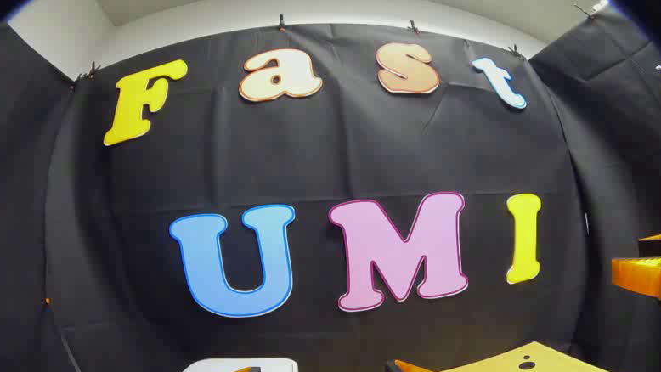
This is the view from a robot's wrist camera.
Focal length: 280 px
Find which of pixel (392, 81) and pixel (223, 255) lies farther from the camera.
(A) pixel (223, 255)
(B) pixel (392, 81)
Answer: B
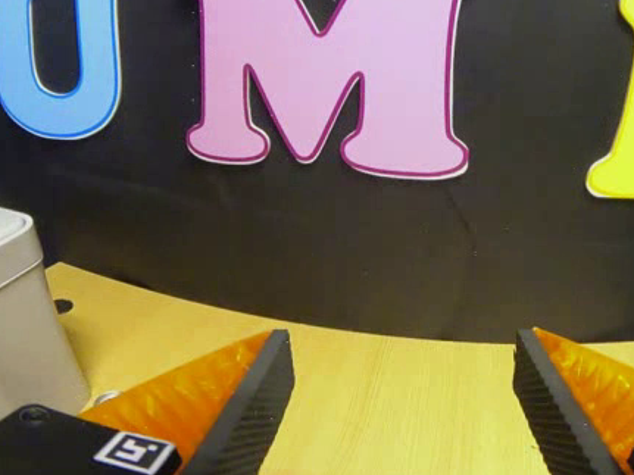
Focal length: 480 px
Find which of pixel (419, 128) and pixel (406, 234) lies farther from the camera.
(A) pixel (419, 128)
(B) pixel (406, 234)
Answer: B
